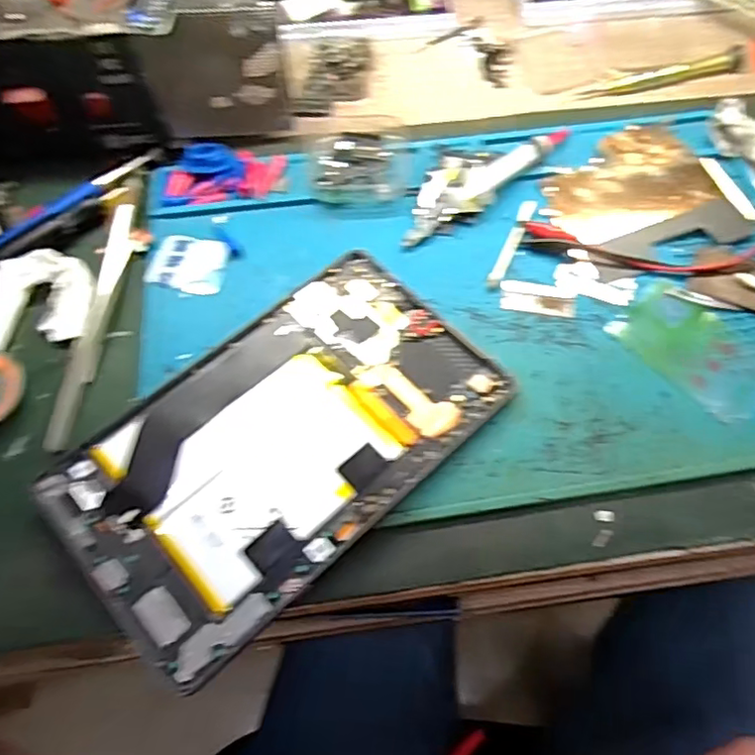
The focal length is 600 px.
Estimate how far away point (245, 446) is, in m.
0.292
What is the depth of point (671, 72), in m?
0.428
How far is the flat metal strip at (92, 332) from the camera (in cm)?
32.8
